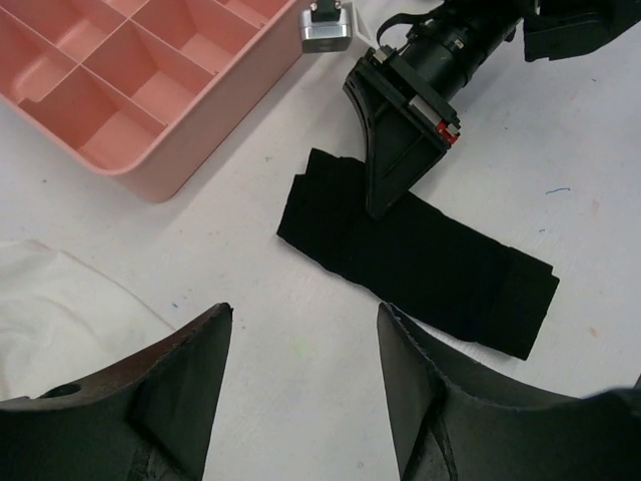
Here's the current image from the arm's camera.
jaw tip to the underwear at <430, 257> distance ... 21.5 cm
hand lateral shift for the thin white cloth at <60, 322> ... Left by 21.9 cm
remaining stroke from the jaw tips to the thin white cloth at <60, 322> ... 9.1 cm
